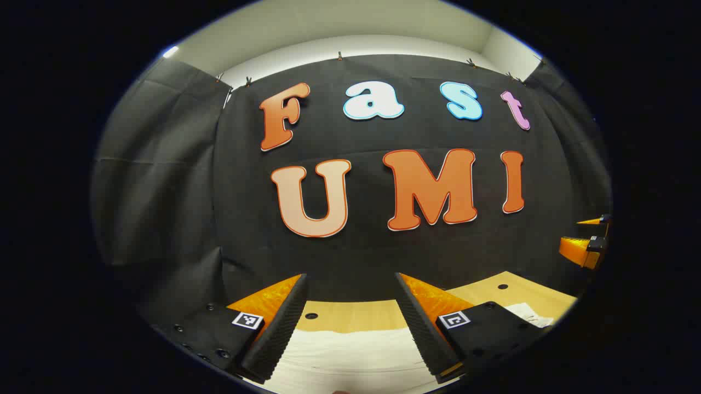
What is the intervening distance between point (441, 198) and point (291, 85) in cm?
89.1

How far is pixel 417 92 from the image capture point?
55.3 cm

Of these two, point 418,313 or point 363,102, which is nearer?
point 418,313

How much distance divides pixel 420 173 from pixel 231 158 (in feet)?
2.601

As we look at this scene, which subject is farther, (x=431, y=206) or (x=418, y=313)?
(x=431, y=206)

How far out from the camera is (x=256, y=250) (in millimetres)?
643

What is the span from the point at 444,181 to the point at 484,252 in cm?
42.9

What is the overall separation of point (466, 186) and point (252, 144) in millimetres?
902

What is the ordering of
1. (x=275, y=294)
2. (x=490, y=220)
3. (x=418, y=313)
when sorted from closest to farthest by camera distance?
(x=418, y=313)
(x=275, y=294)
(x=490, y=220)

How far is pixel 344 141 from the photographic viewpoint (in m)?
0.608

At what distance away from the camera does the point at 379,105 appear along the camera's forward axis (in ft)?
1.903

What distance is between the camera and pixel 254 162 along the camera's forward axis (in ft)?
2.129

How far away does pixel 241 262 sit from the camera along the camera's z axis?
0.617 meters

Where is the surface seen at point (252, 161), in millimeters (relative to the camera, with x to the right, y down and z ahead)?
(-417, -183, 649)

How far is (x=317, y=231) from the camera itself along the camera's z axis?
633 millimetres

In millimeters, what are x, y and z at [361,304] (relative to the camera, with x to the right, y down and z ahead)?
(52, 545, 657)

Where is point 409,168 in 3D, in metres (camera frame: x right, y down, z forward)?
(0.208, -0.120, 0.567)

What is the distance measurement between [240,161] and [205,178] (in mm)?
188

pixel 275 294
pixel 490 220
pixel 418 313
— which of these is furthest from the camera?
pixel 490 220

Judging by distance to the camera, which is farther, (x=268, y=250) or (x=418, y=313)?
(x=268, y=250)

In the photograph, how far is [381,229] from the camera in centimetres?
60.8

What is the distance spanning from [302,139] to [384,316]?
86.9cm

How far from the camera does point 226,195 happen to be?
621 mm
